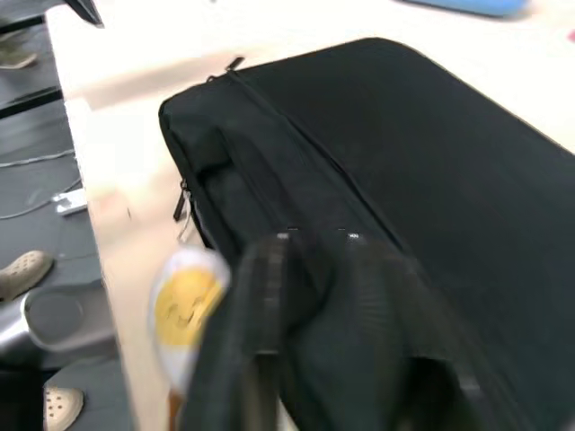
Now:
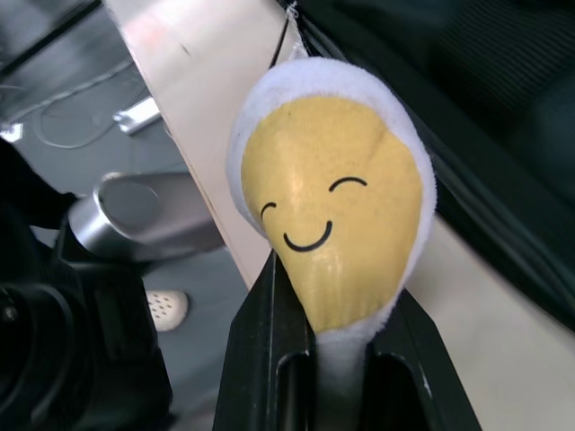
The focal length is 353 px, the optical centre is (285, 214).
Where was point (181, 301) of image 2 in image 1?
[75, 402]
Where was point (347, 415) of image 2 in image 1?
out of view
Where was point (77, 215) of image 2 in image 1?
out of view
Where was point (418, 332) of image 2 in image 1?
on the gripper
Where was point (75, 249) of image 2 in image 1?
out of view
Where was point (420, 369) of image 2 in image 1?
on the gripper
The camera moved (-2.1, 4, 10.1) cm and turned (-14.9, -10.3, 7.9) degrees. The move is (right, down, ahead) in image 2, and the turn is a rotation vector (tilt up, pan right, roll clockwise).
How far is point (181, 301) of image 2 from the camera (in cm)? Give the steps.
In image 1: (75, 402)
Lens distortion: small
Corrected for the turn = (75, 402) rotated by (14.9, 10.3, -7.9) degrees = (185, 305)
Shift in x = 185 − 181 = 4 px, too small to triangulate
Estimated depth ≈ 89.9 cm
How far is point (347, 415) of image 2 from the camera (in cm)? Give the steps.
In image 1: out of view, so can't triangulate
Estimated depth ≈ 6.4 cm
